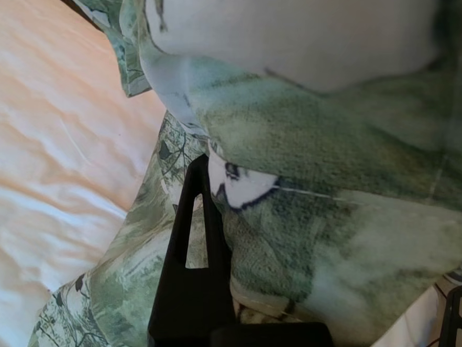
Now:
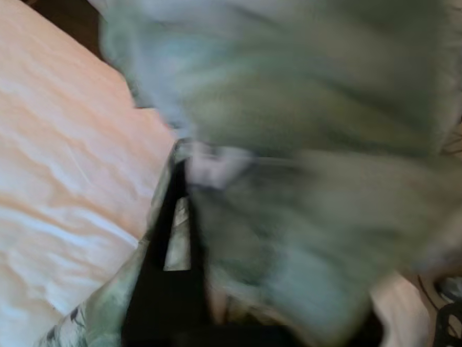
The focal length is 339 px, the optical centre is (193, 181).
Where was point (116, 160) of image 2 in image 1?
[112, 134]
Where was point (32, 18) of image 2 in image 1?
out of view
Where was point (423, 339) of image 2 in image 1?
[432, 322]
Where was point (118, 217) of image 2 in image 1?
[115, 195]
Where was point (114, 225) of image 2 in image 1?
[111, 203]
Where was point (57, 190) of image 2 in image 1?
[51, 166]
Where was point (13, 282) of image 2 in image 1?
[5, 264]
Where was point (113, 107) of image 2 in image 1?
[109, 78]
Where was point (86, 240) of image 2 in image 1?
[81, 219]
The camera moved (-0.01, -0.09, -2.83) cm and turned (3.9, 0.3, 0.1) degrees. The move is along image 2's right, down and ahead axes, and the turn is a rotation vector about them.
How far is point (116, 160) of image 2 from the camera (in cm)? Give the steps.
In image 1: (112, 134)
Lens distortion: small
Without the rotation = (112, 134) rotated by (-3.9, -0.3, -0.1) degrees = (111, 157)
Shift in x = 111 − 116 = -5 px, too small to triangulate
Depth ≈ 52.9 cm
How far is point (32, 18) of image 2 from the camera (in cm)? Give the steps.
In image 1: out of view, so can't triangulate
Depth ≈ 68.4 cm
